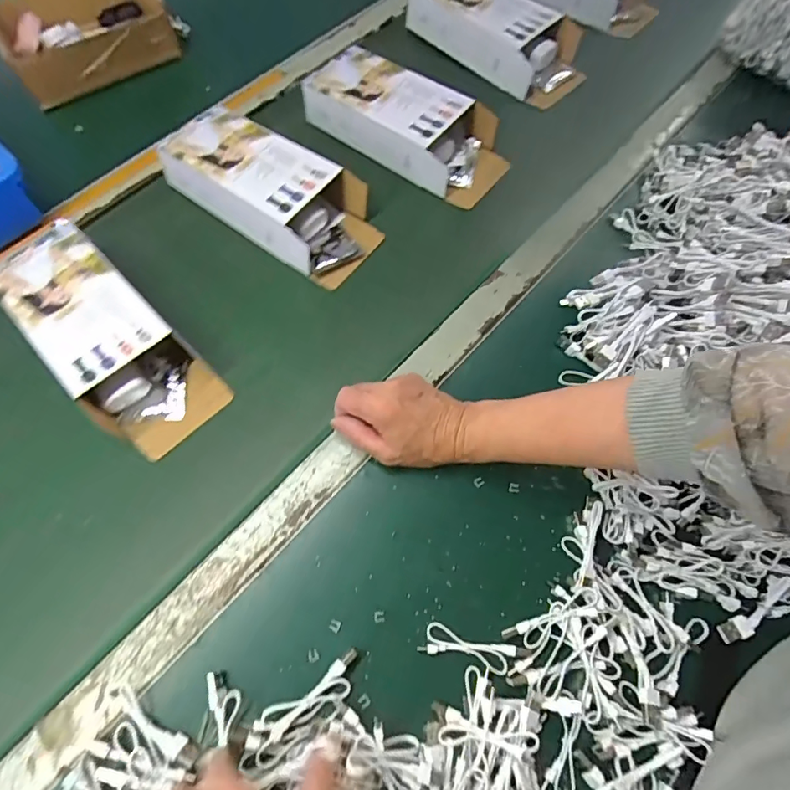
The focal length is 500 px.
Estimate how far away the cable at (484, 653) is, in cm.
37.2
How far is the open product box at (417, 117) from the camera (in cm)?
60.4
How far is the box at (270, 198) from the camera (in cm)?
55.9
